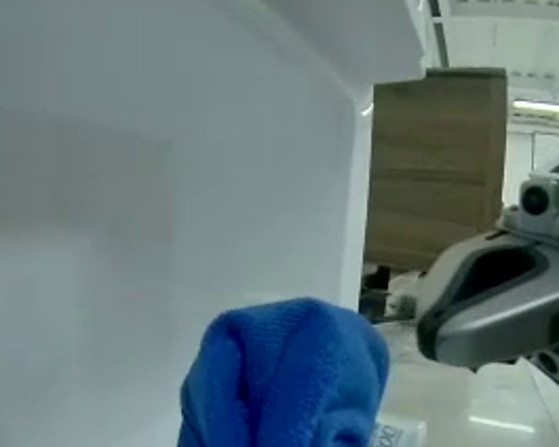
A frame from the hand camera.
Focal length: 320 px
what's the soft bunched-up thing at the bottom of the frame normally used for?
It looks like a cleaning cloth, normally used for wiping surfaces.
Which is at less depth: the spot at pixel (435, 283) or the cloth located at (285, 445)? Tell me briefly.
The cloth located at (285, 445) sits closer.
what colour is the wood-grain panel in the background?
The wood-grain panel is brown.
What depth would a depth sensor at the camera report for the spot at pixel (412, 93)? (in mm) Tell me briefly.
829 mm.
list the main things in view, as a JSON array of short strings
["blue cloth", "large white panel", "wood-grain panel", "grey robotic arm or gripper part", "ceiling light"]
